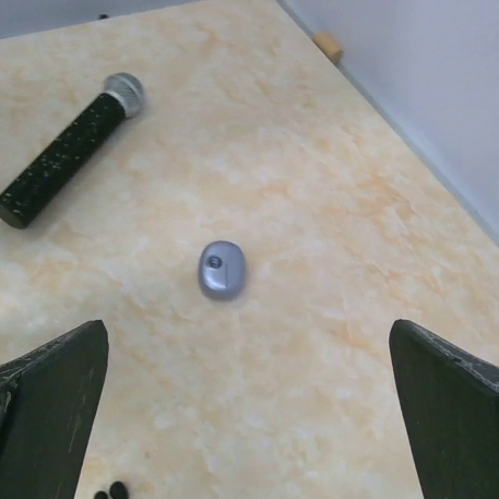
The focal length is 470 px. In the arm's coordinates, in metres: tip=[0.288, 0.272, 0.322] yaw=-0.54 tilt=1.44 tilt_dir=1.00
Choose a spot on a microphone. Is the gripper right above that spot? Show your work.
Microphone: at (34, 188)
Spot straight below the gripper: (180, 477)
Gap right in the picture: about -0.174 m
Gap up in the picture: about 0.259 m
Picture right, in the arm's axes = (cos(yaw), sin(yaw)) = (cos(-0.54), sin(-0.54)) = (0.858, -0.514)
Picture up, in the arm's axes = (-sin(yaw), cos(yaw)) = (0.514, 0.858)
Move = gap right * picture right + gap up * picture up = -0.174 * (0.858, -0.514) + 0.259 * (0.514, 0.858) = (-0.016, 0.312) m
Target = tip + move = (0.288, 0.272) + (-0.016, 0.312) = (0.272, 0.584) m
Length of the move = sqrt((-0.016)^2 + 0.312^2) = 0.312 m
Lined up (within 0.02 m)? 0.312 >= 0.02, so no
